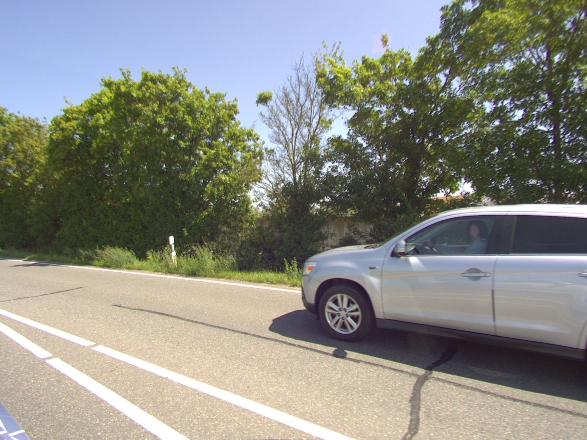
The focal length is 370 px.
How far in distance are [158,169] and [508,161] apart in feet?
36.9

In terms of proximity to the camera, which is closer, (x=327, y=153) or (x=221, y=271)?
(x=221, y=271)

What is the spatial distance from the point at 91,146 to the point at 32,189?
10637 mm

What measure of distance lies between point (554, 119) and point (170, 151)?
35.4 ft

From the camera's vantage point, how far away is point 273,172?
13.1 metres

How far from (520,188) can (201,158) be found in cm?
1097

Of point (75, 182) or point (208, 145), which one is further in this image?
point (75, 182)

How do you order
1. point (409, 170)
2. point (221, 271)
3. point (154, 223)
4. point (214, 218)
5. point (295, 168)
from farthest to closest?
1. point (154, 223)
2. point (214, 218)
3. point (295, 168)
4. point (409, 170)
5. point (221, 271)

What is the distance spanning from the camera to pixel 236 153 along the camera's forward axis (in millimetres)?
14916

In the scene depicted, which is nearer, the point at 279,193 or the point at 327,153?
the point at 279,193

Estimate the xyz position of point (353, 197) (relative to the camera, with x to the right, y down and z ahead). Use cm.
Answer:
(164, -62, 1025)

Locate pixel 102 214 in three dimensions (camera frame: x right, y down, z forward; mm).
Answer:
(-8473, -244, 15882)

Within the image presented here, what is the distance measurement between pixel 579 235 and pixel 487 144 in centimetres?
529

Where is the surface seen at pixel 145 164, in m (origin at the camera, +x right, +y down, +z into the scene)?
(-6.17, -2.23, 14.99)

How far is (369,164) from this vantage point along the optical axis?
9846 mm

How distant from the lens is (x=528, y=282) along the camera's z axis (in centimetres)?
336

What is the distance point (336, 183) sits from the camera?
10.1 metres

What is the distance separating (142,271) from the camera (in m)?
10.6

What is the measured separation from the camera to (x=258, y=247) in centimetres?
1143

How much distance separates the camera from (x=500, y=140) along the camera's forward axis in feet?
25.8

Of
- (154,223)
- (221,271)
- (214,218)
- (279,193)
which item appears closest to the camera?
(221,271)

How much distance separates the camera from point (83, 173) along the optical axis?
17.7m

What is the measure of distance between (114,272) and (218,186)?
174 inches
